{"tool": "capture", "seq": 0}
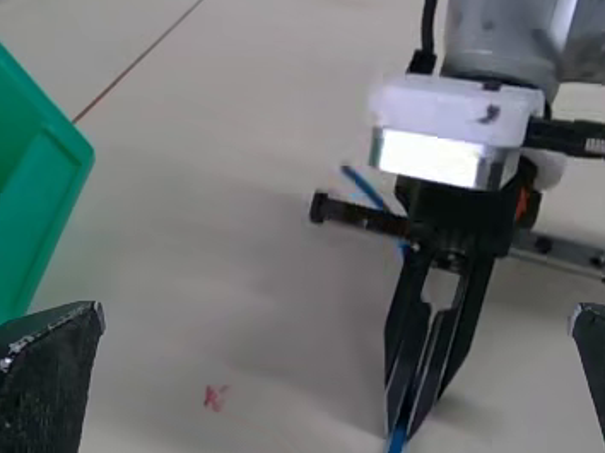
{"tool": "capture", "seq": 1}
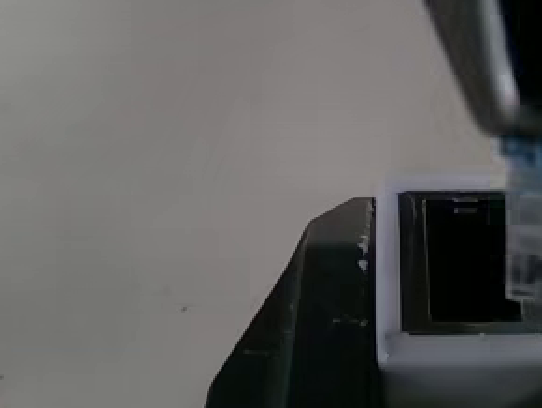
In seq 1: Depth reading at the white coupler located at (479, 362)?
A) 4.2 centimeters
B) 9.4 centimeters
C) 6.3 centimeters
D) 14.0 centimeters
C
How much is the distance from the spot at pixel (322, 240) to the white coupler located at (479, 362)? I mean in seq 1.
2.2 centimeters.
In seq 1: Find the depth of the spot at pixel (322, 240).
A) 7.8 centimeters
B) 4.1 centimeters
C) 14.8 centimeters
A
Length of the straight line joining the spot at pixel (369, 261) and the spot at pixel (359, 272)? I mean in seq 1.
0.2 centimeters.
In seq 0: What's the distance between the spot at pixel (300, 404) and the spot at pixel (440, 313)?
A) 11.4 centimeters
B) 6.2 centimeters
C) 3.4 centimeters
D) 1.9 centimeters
B
